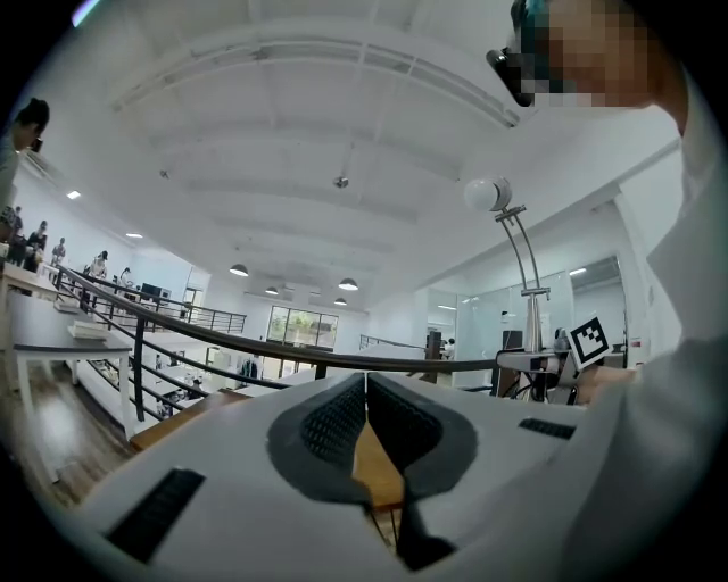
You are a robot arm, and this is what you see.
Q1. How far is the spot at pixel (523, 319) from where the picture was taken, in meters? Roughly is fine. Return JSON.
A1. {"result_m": 2.61}

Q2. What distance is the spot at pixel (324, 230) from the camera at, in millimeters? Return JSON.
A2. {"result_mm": 4384}

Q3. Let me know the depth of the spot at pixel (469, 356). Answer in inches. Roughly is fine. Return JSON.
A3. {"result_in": 148}

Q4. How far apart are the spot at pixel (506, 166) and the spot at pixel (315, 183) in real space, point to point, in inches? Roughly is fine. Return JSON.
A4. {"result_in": 120}

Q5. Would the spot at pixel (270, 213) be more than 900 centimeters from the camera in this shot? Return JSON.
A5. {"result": false}

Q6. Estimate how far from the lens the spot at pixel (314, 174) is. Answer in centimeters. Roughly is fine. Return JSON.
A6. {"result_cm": 271}

